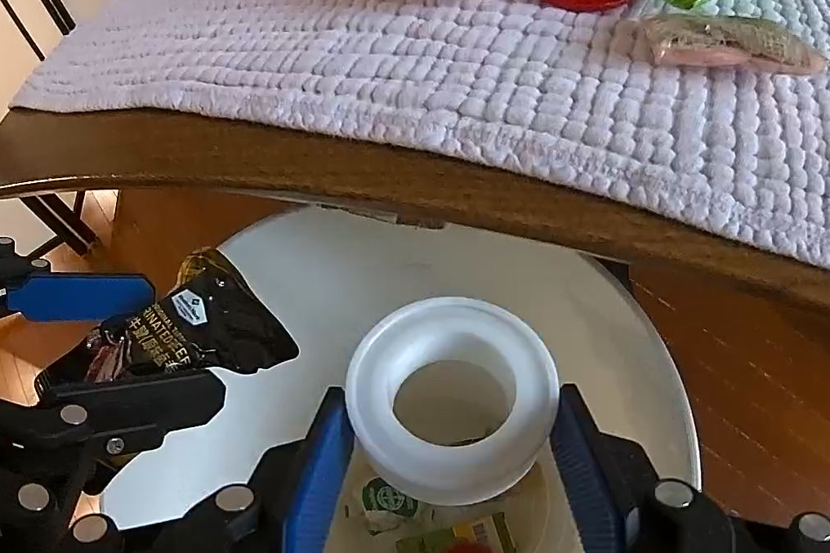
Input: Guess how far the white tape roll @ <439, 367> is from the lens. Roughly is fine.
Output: 0.13m
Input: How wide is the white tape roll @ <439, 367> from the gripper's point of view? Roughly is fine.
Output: 0.05m
